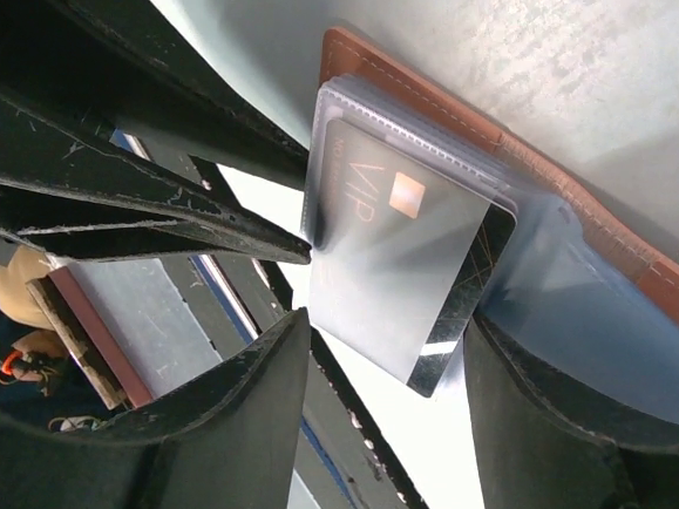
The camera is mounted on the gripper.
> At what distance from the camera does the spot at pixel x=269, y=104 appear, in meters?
0.18 meters
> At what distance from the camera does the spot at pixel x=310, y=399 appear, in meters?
0.28 meters
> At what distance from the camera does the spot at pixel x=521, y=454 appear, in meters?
0.08 meters
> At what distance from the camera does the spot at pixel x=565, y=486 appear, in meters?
0.06 meters
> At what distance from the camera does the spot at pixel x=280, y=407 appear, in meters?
0.11 meters
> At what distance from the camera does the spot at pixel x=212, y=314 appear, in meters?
0.31 meters
